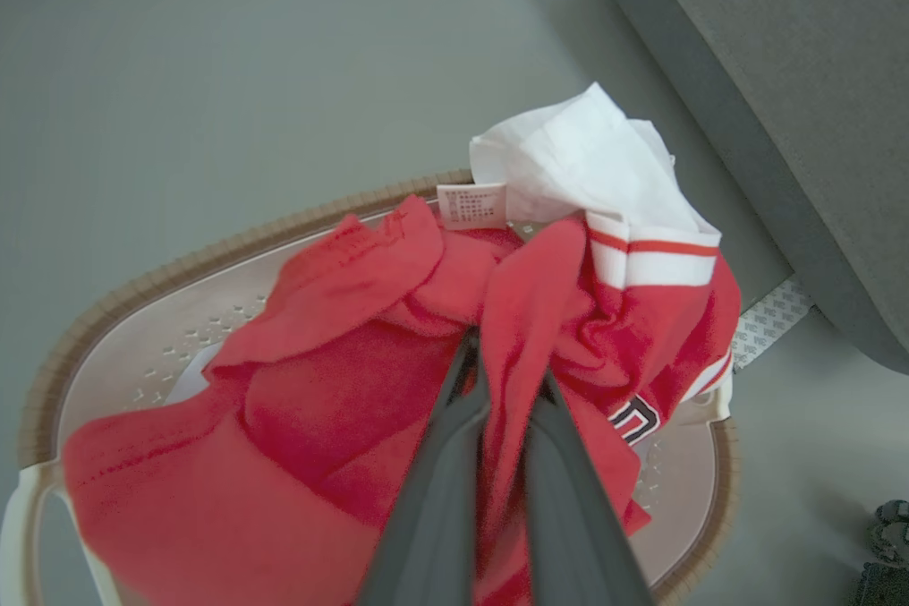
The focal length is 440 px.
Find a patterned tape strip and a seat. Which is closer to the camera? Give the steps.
Patterned tape strip: pixel (772, 320), depth ≈ 41.3 cm
Seat: pixel (903, 140), depth ≈ 26.1 cm
Compare the depths: 26.1 < 41.3
Answer: seat
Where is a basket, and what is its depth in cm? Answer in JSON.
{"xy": [186, 271], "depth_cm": 19.1}
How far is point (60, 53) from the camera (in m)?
0.33
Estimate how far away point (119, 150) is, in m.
0.33
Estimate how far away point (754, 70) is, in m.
0.32
